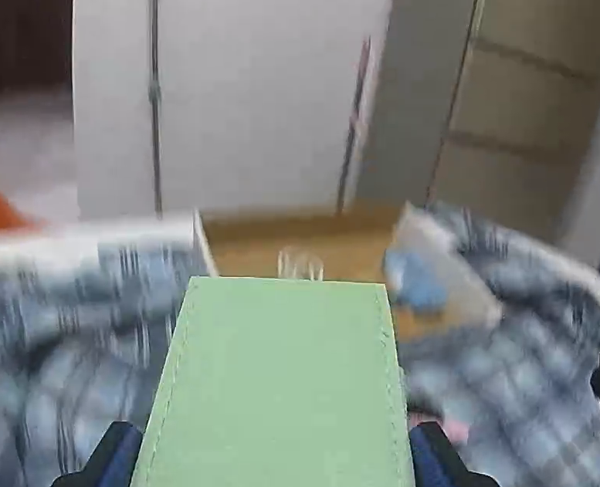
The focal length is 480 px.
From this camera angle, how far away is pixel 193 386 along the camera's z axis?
12.6 cm

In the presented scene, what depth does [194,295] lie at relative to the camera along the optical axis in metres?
0.156

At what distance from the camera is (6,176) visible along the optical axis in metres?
2.183

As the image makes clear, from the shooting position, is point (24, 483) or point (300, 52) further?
point (300, 52)

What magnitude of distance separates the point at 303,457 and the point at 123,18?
54.85 inches

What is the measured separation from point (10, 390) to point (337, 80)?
4.633 ft

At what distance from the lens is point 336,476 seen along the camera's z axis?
10.4 cm

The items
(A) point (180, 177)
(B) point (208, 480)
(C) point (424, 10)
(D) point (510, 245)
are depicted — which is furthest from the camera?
(A) point (180, 177)

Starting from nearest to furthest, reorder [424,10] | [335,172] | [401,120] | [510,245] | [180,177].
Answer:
[510,245] → [424,10] → [401,120] → [180,177] → [335,172]

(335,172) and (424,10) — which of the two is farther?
(335,172)

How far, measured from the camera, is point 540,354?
0.421 metres

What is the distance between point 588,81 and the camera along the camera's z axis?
3.647 feet

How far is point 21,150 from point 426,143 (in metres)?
2.383

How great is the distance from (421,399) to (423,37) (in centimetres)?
113.8

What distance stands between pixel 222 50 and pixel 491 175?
849mm

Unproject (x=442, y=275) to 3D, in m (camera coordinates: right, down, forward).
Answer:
(0.148, 0.031, 0.476)

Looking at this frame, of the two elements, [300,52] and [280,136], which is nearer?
[300,52]

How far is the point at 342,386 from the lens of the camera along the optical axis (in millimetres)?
127

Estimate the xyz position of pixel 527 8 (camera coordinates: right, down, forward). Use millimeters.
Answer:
(554, -590, 962)

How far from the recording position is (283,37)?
1367 mm

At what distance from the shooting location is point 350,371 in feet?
0.432

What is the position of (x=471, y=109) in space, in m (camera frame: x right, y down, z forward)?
(0.423, -0.338, 1.093)

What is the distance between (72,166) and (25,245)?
218.3 centimetres
